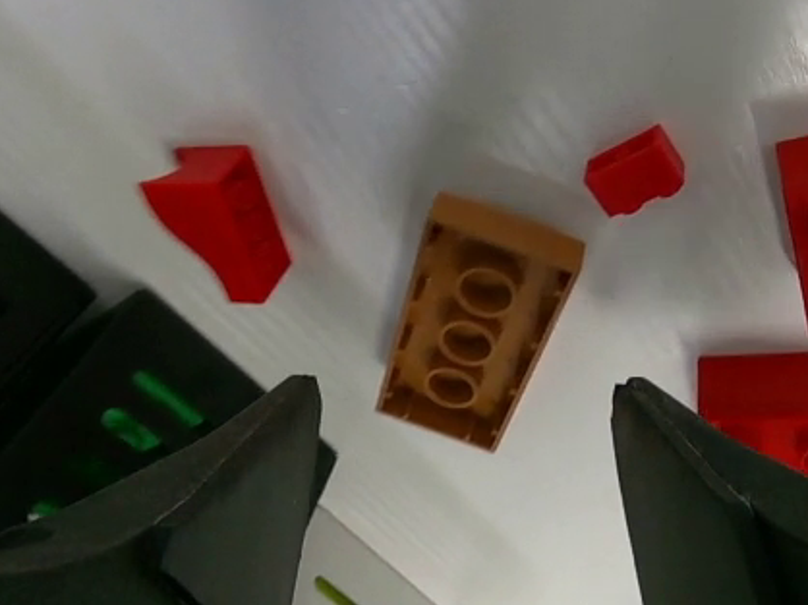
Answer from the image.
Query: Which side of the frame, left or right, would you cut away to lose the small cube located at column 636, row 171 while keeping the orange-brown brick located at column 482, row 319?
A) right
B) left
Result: A
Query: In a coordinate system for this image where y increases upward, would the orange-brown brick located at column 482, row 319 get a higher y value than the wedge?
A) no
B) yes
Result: A
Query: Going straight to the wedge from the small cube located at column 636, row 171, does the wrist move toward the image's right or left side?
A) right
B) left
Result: B
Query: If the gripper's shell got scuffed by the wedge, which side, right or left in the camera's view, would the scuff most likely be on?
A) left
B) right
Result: A
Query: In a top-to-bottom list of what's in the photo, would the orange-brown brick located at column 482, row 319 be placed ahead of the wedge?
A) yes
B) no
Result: B
